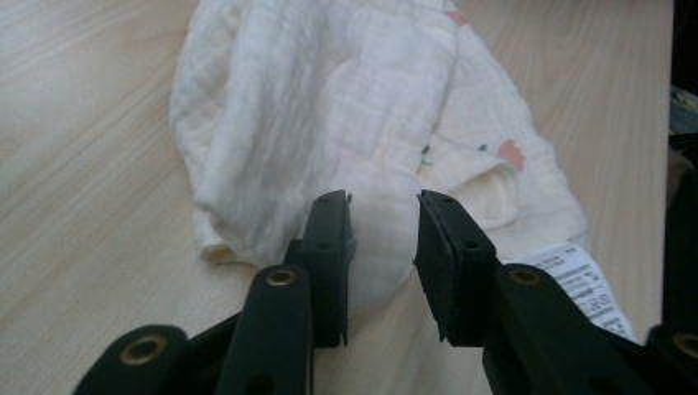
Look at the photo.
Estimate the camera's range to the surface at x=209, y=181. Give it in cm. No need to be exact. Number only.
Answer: 9
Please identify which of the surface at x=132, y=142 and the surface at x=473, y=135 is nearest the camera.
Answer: surface at x=132, y=142
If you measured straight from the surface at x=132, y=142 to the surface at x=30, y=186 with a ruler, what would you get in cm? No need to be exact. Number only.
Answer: 3
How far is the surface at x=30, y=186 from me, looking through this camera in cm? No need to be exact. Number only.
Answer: 12
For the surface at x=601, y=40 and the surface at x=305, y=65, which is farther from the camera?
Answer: surface at x=601, y=40
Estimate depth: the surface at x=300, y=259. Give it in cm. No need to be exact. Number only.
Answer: 8
